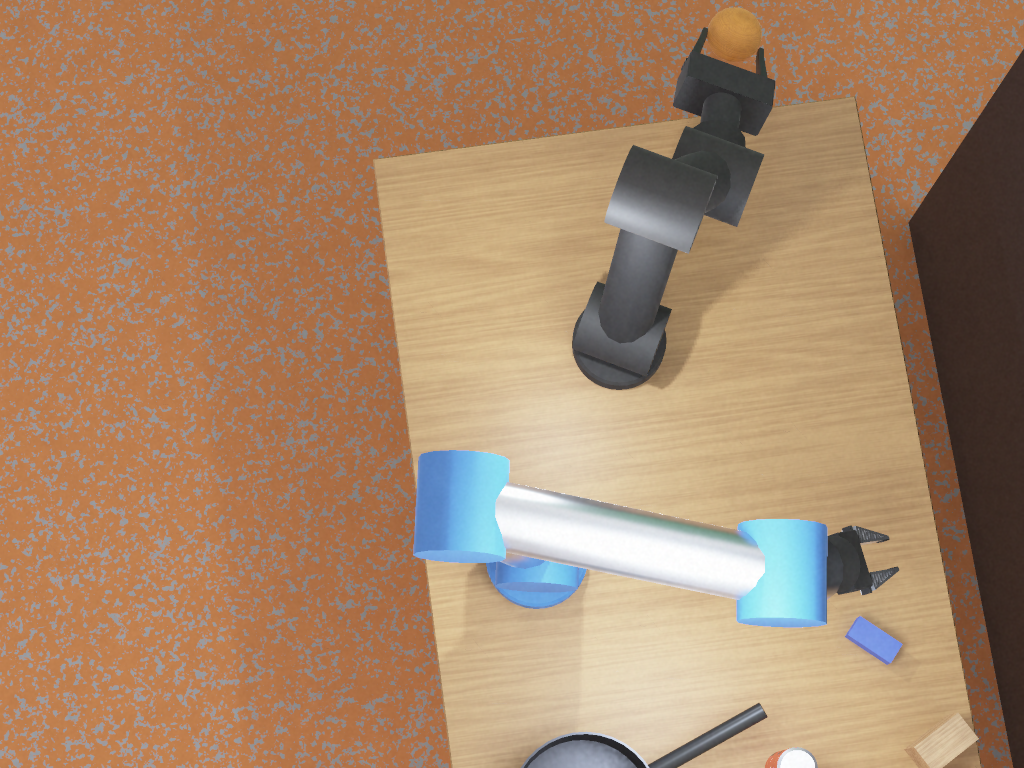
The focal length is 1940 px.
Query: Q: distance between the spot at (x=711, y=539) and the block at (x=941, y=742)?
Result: About 0.52 meters.
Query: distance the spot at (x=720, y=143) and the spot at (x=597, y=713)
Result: Around 0.79 meters, point to point.
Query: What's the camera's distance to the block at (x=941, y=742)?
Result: I'd say 2.58 meters.
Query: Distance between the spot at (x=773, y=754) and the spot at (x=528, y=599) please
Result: approx 0.39 meters
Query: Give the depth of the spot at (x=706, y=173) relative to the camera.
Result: The spot at (x=706, y=173) sits about 2.34 meters away.
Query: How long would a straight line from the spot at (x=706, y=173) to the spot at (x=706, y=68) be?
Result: Looks like 0.34 meters.
